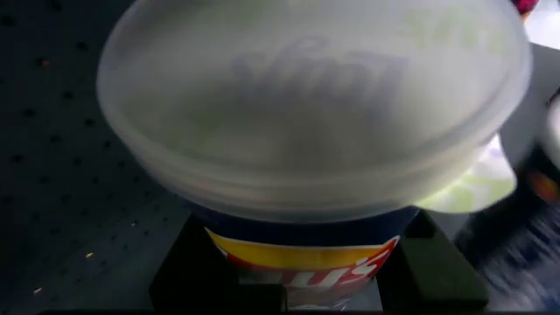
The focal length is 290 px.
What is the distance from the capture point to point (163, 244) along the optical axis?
33.7cm

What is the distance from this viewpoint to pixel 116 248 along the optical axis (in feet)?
0.987

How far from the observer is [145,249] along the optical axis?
32.4cm

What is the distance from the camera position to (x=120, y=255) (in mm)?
308

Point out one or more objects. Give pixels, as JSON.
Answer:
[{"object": "can", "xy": [305, 254]}]

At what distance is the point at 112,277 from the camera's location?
31.0 cm
